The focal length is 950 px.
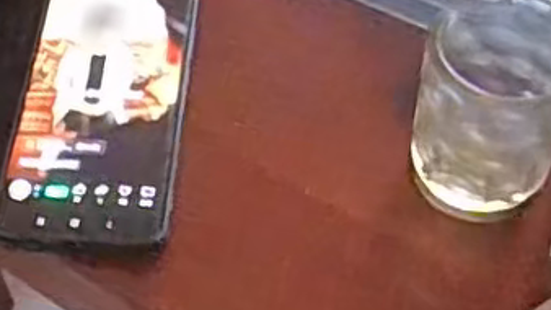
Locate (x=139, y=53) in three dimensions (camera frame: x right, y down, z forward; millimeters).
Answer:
(-64, -48, 440)

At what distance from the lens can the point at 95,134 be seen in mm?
416

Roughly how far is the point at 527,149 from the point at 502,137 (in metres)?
0.011

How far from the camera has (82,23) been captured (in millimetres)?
450

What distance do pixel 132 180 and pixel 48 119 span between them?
0.052 m

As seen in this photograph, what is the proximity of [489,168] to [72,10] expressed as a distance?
210 millimetres

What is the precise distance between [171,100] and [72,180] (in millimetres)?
59

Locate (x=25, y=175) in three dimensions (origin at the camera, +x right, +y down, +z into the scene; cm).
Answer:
(-10.8, 0.9, 40.2)

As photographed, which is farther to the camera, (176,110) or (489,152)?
(176,110)

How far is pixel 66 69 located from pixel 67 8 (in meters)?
0.038

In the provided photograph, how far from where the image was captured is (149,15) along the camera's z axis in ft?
1.482

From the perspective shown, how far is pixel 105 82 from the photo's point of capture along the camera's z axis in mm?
431

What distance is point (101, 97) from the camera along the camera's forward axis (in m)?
0.426

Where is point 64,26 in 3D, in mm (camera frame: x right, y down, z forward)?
(-101, -62, 448)

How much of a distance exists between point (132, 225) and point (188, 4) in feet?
0.406

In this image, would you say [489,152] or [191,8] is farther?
[191,8]

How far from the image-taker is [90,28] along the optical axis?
1.467 feet

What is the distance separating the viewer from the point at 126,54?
1.440ft

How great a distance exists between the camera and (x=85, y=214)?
39.2 cm

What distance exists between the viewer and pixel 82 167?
1.333 feet
